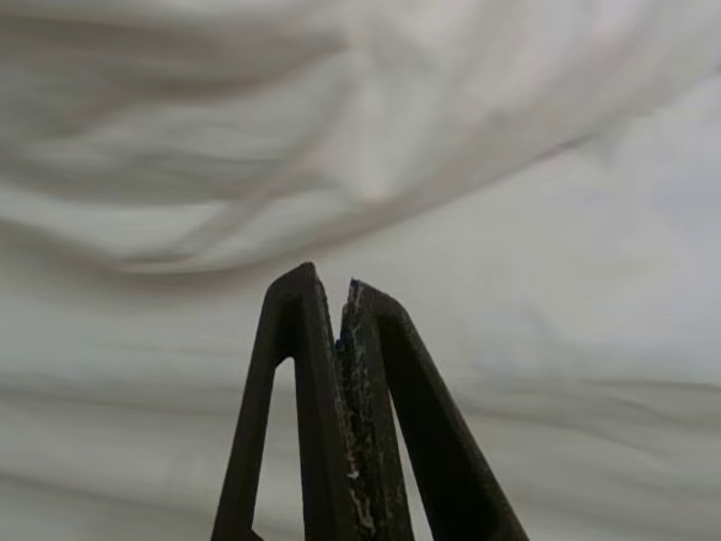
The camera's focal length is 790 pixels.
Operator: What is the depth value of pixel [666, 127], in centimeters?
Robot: Approximately 34.7 centimeters.
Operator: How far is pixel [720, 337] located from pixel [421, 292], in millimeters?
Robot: It's about 113 millimeters.
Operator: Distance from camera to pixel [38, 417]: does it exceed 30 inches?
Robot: No.
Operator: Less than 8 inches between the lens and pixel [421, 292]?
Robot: No.
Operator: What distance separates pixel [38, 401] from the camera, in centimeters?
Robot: 30.1 centimeters.
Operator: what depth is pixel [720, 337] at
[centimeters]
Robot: Estimated at 31.1 centimeters.
